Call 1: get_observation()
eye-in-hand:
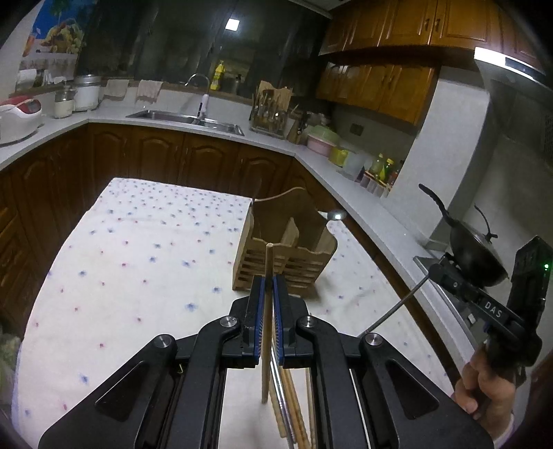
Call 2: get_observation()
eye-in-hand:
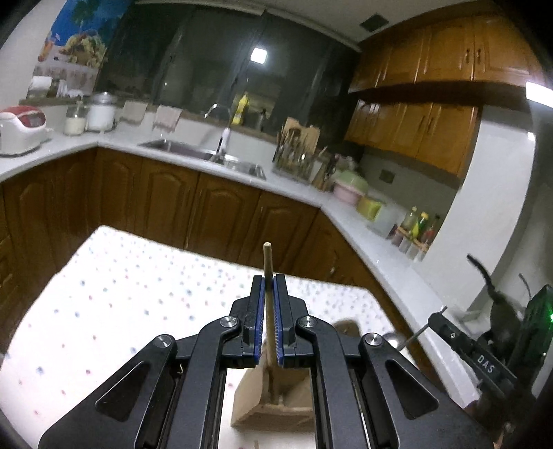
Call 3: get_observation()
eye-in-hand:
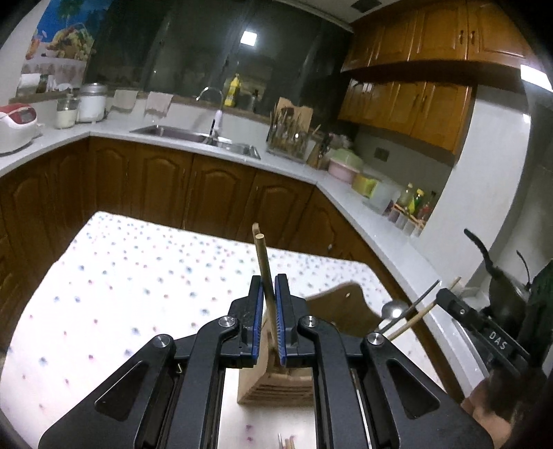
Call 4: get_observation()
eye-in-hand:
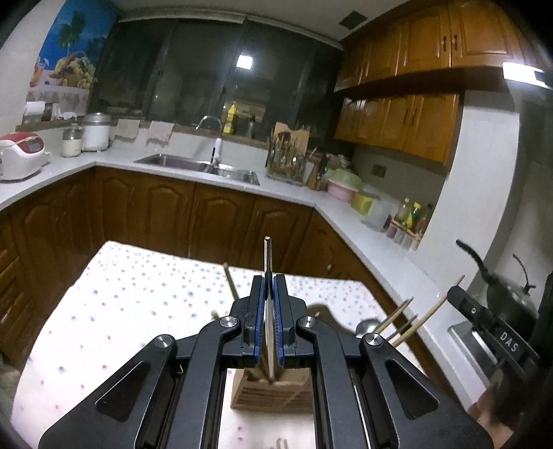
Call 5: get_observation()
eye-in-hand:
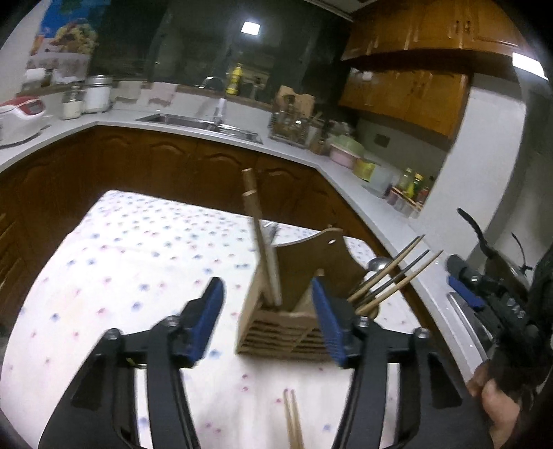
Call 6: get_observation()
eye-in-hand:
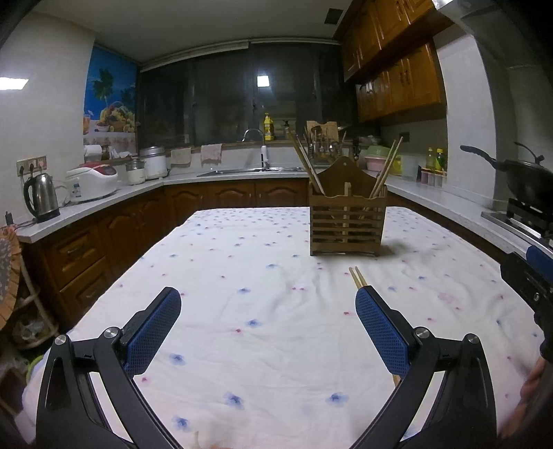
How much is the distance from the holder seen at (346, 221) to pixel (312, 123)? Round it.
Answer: 161 cm
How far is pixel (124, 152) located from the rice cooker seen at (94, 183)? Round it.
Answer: 101 cm
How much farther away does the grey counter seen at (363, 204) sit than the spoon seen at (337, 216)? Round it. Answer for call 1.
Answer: 51 cm
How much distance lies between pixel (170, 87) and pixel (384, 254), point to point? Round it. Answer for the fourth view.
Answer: 201 cm
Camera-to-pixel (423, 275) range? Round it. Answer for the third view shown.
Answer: 58 cm
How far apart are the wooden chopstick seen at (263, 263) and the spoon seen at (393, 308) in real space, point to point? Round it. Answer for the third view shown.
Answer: 19 cm
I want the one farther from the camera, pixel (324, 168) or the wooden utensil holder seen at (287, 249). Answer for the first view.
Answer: pixel (324, 168)
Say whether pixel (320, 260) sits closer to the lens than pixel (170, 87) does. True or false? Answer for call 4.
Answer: true
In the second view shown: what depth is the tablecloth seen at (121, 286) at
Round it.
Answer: 31 cm
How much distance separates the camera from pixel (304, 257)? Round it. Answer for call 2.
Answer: 127 cm
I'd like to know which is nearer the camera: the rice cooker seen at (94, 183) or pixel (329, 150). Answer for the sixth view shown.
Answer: the rice cooker seen at (94, 183)
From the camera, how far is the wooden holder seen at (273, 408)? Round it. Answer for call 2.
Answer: 14 cm
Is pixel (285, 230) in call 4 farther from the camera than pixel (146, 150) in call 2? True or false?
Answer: true
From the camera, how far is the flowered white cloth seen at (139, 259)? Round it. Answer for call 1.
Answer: 33 cm
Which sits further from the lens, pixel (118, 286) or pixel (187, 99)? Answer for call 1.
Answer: pixel (187, 99)
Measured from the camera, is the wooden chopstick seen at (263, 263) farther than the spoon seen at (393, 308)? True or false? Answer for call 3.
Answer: false
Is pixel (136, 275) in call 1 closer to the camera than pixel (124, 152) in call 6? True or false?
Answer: true
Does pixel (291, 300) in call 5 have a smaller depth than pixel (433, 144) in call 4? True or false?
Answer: true
